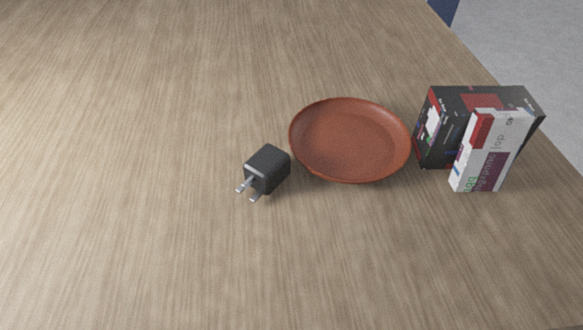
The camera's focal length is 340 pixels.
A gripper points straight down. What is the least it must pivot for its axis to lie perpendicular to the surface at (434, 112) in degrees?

Roughly 90°.

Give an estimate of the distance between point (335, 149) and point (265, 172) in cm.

Roughly 11 cm.

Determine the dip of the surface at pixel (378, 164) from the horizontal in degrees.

Roughly 0°.

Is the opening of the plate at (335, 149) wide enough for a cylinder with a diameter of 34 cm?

No.

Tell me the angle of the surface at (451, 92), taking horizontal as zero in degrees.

Roughly 0°.

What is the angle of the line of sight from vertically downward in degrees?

Roughly 41°.

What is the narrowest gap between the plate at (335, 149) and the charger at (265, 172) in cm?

Roughly 1 cm.

